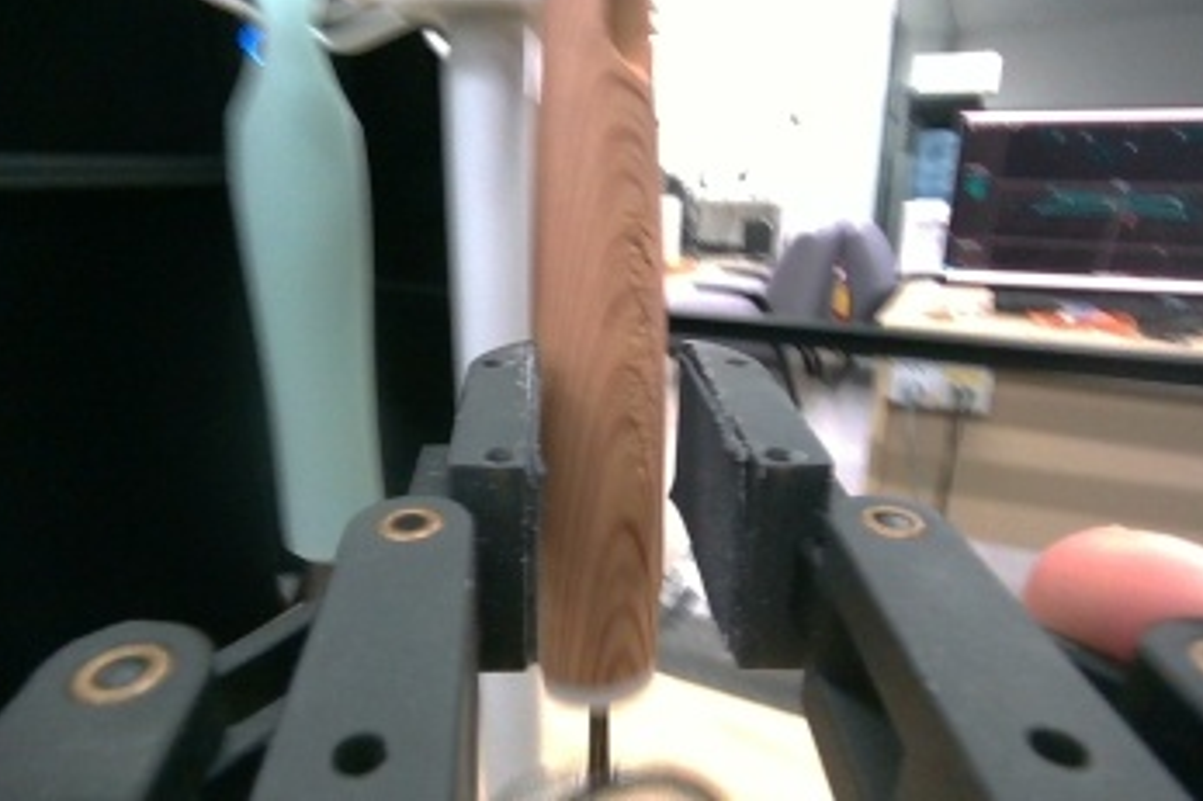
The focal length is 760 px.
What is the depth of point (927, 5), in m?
4.406
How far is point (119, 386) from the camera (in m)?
1.142
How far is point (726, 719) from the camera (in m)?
0.528
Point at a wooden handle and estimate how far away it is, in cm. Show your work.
Location: (598, 317)
Opposite edges: (535, 334), (667, 334)
Apparent span = 667 - 535 = 132 px
Actual span: about 1.8 cm
Depth = focal length * actual span / apparent span = 760 * 1.8 / 132 = 10.4 cm
